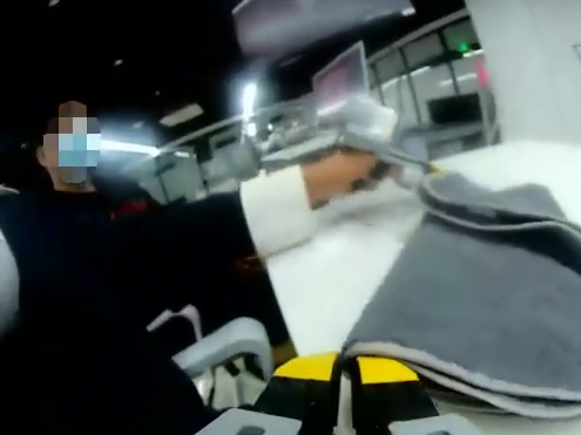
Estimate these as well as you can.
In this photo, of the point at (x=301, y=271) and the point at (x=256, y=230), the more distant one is the point at (x=256, y=230).
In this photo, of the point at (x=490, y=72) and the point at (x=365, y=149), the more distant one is the point at (x=490, y=72).
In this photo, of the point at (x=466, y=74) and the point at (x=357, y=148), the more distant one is the point at (x=466, y=74).
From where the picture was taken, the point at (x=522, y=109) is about 147.9 centimetres away.
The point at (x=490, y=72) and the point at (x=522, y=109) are 53.0 centimetres apart.
